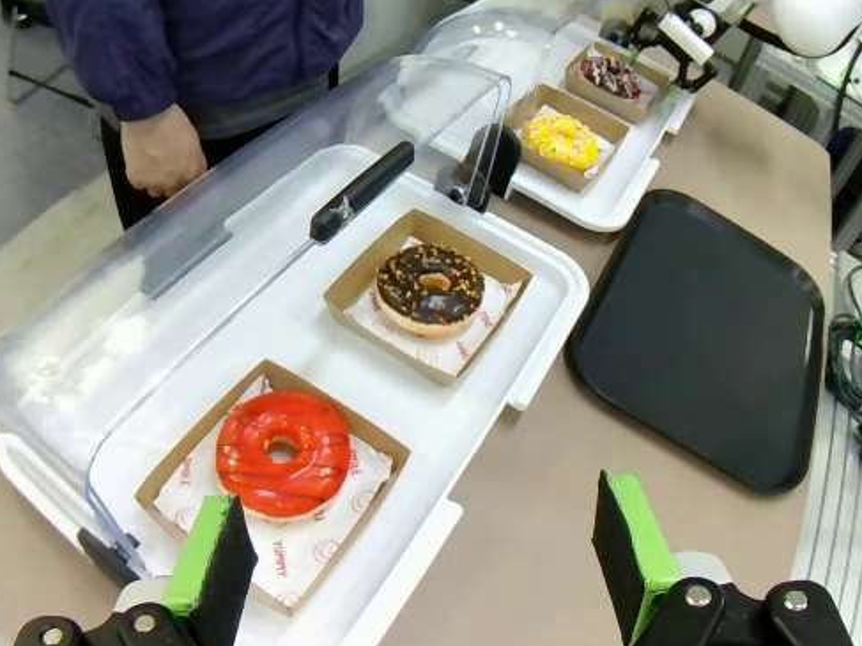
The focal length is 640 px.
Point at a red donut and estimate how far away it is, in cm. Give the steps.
Pixel: (277, 491)
Opposite edges: (216, 454), (349, 454)
Size in pixels = 349 - 216 = 133 px
Actual size ≈ 9.1 cm
Distance = focal length * actual size / size in pixels = 640 * 9.1 / 133 = 43.8 cm
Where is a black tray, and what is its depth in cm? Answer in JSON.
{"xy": [698, 333], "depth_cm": 58.7}
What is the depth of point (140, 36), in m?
0.470
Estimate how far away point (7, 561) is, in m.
0.373
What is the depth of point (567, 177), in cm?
67.6
